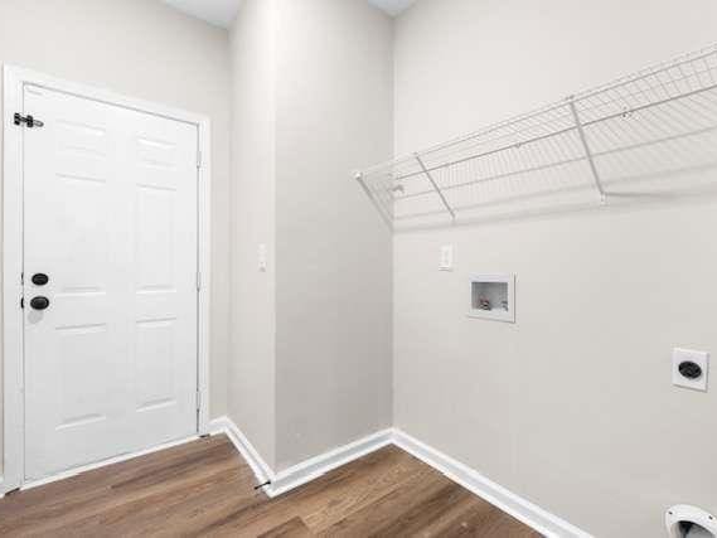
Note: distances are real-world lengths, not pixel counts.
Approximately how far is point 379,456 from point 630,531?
1.16 meters

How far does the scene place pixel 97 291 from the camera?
1.90 metres

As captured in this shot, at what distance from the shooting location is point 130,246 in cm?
198

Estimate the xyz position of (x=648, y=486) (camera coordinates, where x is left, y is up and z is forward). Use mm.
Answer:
(-996, -747, 1130)

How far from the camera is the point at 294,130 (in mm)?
1756

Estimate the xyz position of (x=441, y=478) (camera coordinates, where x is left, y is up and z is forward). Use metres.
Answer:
(-0.43, -1.09, 1.74)

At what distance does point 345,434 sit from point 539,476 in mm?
991

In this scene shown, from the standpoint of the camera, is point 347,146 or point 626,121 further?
point 347,146

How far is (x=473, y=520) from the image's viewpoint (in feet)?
4.76

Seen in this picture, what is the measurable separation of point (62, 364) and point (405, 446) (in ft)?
6.35

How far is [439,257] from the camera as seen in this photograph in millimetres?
1848

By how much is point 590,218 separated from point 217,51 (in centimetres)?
242

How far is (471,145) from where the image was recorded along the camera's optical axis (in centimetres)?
167

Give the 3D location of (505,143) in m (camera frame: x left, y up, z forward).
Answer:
(-0.68, 0.58, 1.54)

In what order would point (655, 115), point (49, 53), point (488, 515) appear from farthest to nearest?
point (49, 53) > point (488, 515) > point (655, 115)

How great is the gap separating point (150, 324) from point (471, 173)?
79.6 inches

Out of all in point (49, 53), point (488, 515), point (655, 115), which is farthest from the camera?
point (49, 53)

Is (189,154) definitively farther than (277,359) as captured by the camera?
Yes

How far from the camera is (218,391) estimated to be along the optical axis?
229cm

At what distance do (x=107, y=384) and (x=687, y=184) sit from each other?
2.75m

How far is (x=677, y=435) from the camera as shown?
42.0 inches

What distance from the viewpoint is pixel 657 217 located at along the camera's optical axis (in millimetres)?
1094

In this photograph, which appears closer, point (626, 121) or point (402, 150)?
point (626, 121)
